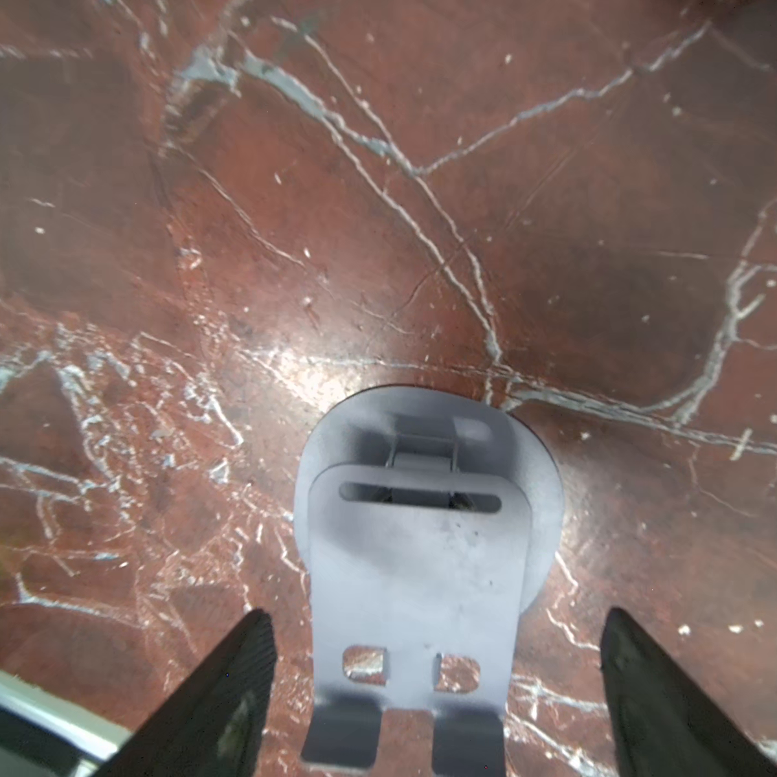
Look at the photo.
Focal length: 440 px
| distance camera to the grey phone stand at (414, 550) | 12 cm. |
